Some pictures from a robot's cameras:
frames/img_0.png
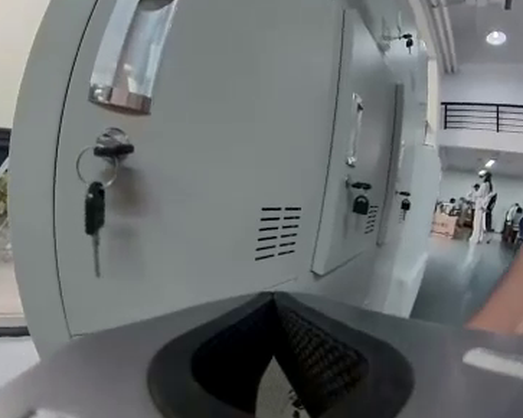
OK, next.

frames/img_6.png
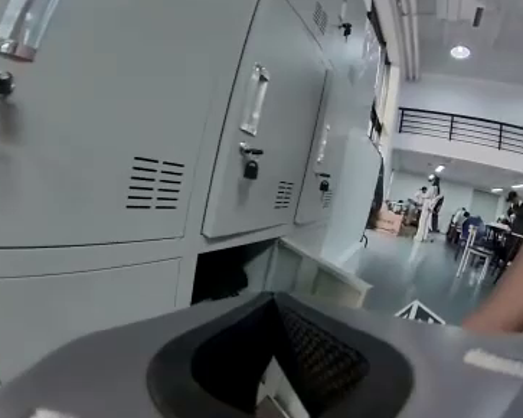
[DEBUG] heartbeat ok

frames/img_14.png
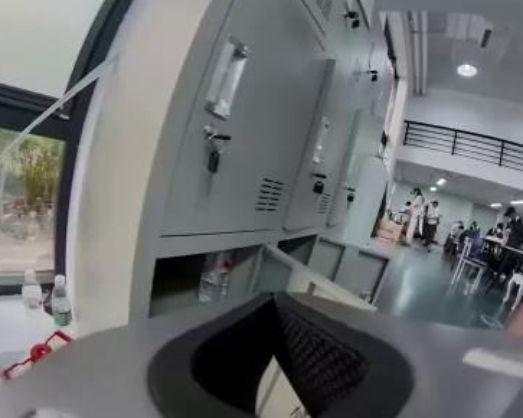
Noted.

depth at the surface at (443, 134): 5175 mm
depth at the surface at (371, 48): 636 mm
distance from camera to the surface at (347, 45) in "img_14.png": 486 mm
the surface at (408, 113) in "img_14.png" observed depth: 5807 mm
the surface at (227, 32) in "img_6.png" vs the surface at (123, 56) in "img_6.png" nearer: the surface at (123, 56) in "img_6.png"
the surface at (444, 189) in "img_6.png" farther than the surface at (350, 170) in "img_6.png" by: 4113 mm
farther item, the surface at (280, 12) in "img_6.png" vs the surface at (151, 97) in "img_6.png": the surface at (280, 12) in "img_6.png"
